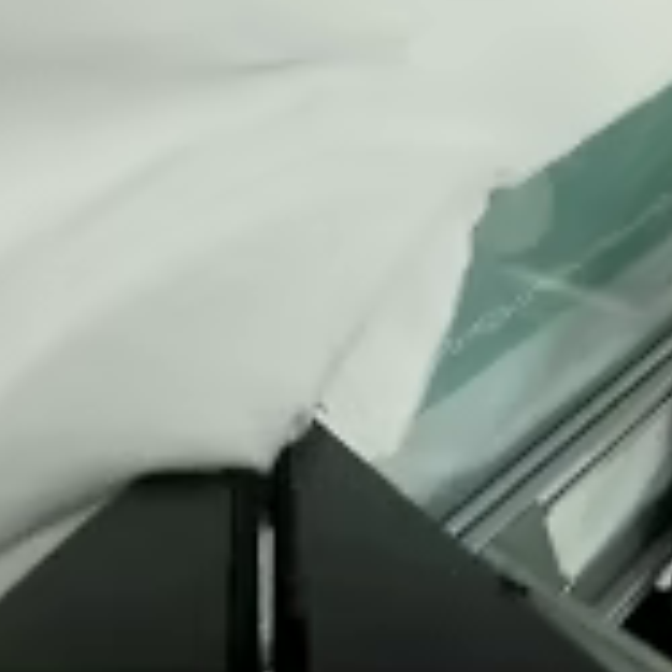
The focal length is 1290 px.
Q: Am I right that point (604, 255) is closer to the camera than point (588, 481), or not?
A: yes
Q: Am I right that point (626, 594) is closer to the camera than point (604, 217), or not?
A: no
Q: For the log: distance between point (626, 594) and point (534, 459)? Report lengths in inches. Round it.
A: The 3D distance between point (626, 594) and point (534, 459) comes to 7 in.
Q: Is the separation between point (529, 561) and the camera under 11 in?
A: no
